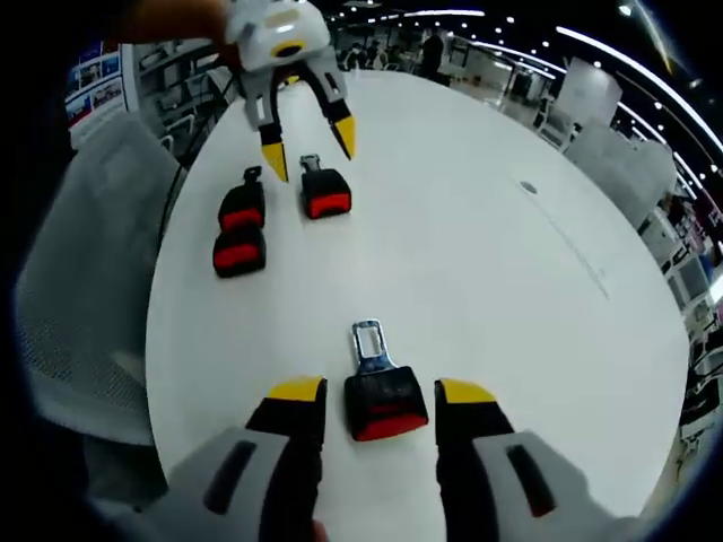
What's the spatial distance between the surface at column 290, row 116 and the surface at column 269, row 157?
39.5cm
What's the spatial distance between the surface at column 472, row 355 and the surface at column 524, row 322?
7.6cm
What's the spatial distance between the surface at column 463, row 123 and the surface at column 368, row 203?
51.2cm
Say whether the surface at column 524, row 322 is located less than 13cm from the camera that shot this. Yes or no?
no
